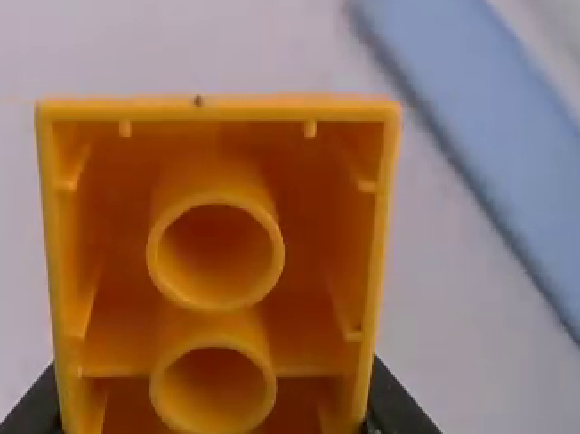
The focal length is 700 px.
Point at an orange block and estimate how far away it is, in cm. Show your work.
Pixel: (216, 228)
Edge pixels: (54, 326), (376, 326)
Size in pixels = 376 - 54 = 322 px
Physical size: about 3.2 cm
Depth = focal length * physical size / size in pixels = 700 * 3.2 / 322 = 7.0 cm
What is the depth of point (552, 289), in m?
0.563
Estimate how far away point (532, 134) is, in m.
0.672
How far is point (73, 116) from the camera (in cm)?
6.2
